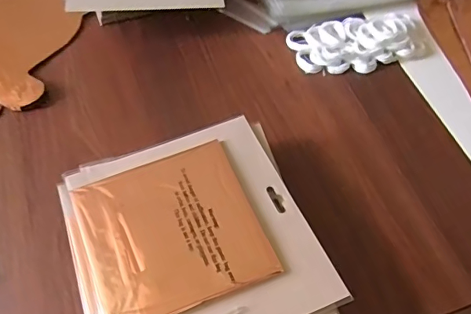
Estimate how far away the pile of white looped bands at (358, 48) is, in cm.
52.2
